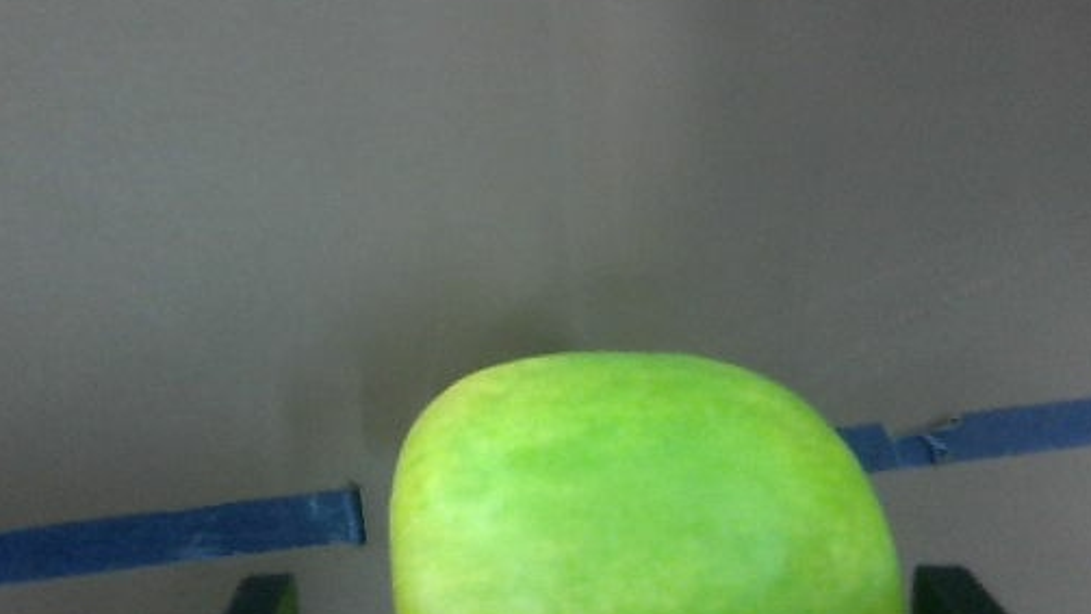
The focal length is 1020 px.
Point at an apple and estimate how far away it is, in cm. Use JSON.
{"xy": [645, 556], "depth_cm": 13.3}
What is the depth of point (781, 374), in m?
0.193
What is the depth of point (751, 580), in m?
0.132
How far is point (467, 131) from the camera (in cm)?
17.8
